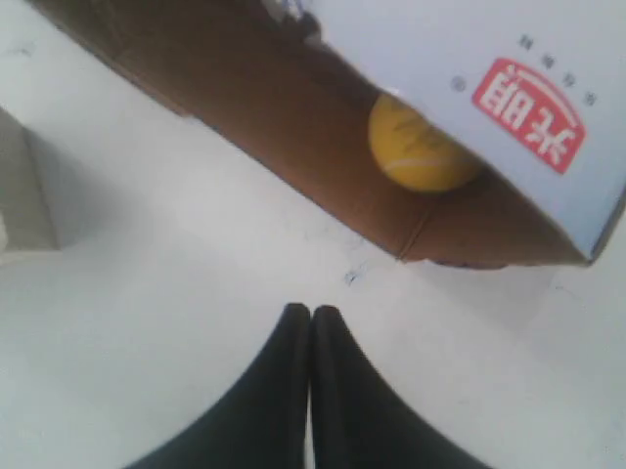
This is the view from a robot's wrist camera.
Estimate the camera's range to the open cardboard box seen at [275, 108]. Use a full sentence.
From the viewpoint of this photo, the open cardboard box seen at [275, 108] is 23.2 centimeters away.
Estimate the camera's range to the point at [88, 445]. Use a full sentence.
From the viewpoint of this photo, the point at [88, 445] is 20.6 centimeters away.
Estimate the camera's range to the point at [296, 61]. Use a full sentence.
From the viewpoint of this photo, the point at [296, 61] is 23.7 centimeters away.
